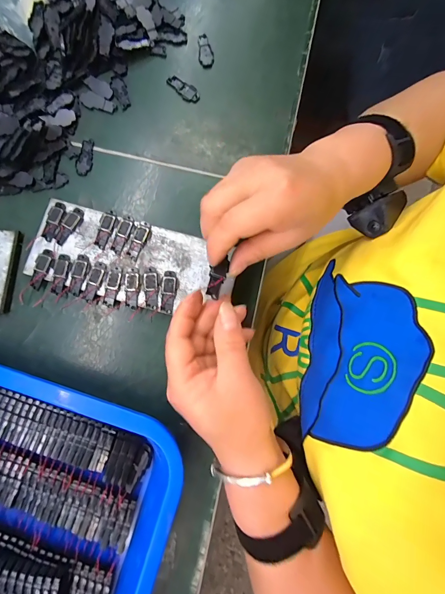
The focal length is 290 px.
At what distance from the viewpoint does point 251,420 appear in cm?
19.7

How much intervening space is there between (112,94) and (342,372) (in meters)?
0.35

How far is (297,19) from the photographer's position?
31.1 cm

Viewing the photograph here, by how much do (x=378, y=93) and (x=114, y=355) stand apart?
28.84 inches

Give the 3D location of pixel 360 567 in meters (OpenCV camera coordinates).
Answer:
(0.082, 0.163, 0.197)

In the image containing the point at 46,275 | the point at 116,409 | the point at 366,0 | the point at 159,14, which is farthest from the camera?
the point at 366,0

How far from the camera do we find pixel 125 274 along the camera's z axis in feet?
0.85

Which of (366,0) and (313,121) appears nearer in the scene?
(366,0)

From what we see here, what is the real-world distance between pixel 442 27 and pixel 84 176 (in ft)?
2.22

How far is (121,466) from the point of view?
0.24 meters

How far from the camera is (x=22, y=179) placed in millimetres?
262

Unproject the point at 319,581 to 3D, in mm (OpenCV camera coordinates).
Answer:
(75, 227, 259)

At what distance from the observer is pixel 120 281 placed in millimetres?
260

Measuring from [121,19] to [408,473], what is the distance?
481mm

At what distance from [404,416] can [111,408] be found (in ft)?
0.67

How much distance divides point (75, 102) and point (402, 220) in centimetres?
34.2

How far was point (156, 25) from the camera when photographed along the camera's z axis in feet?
0.94

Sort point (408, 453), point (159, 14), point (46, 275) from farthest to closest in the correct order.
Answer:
point (159, 14)
point (46, 275)
point (408, 453)

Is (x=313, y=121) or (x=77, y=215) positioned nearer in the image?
(x=77, y=215)

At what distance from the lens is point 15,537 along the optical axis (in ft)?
0.76

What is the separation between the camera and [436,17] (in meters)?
0.49

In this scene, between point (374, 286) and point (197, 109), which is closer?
point (374, 286)

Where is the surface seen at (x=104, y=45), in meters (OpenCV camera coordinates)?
(-0.127, -0.270, 0.275)
